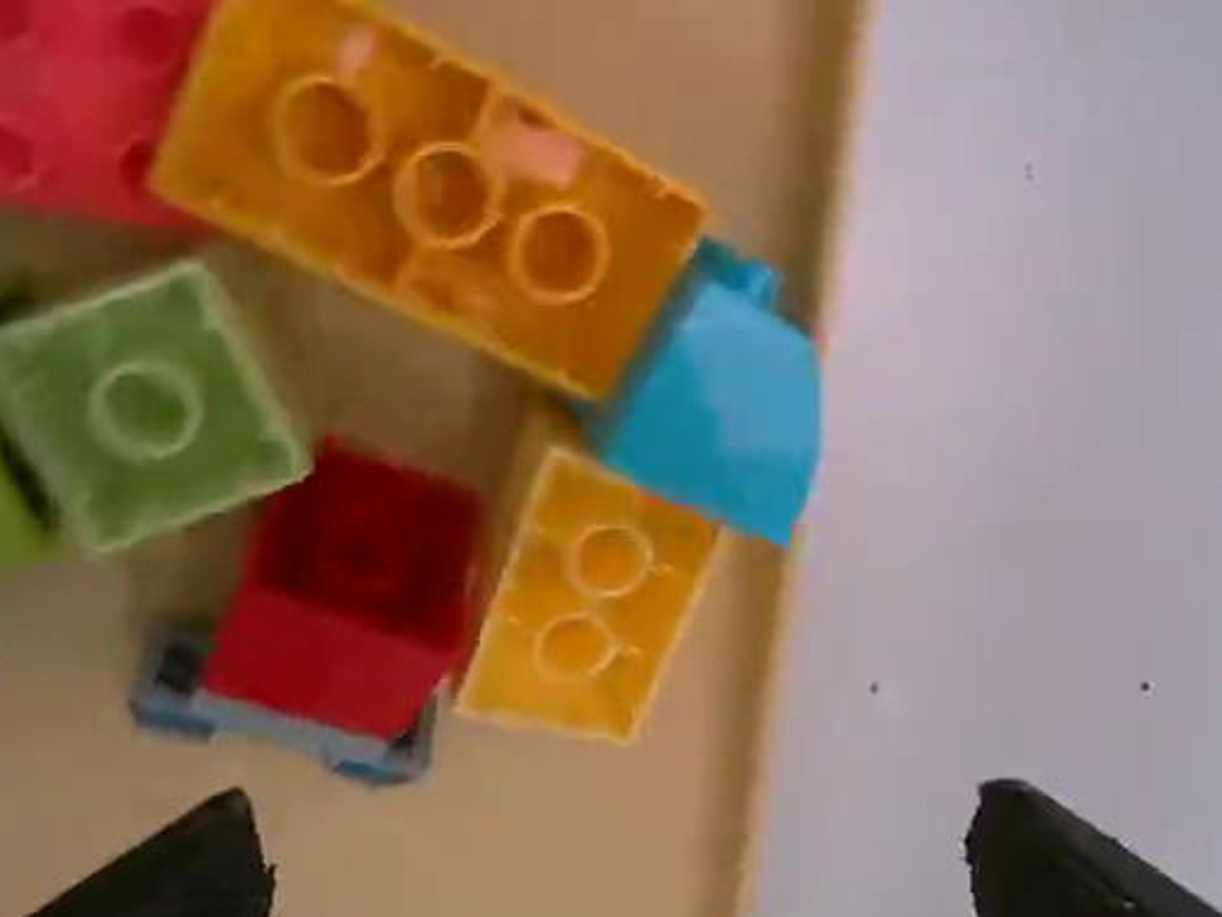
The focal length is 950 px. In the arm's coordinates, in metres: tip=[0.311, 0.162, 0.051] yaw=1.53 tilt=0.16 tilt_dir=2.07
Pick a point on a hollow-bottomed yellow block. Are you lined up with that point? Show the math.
Hollow-bottomed yellow block: pixel (335, 134)
Spot straight below the gripper: (570, 576)
Error right in the picture ≈ -0.029 m
Error up in the picture ≈ 0.066 m
Picture right, in the arm's axes = (cos(yaw), sin(yaw)) = (cos(1.53), sin(1.53)) = (0.041, 0.999)
Picture up, in the arm's axes = (-sin(yaw), cos(yaw)) = (-0.999, 0.041)
Move = error right × picture right + error up × picture up = -0.029 × (0.041, 0.999) + 0.066 × (-0.999, 0.041) = (-0.067, -0.026) m
Target = tip + move = (0.311, 0.162) + (-0.067, -0.026) = (0.244, 0.136) m
Distance to move = √((-0.067)² + (-0.026)²) = 0.072 m
Lined up (within 0.02 m)? 0.072 ≥ 0.02, so no
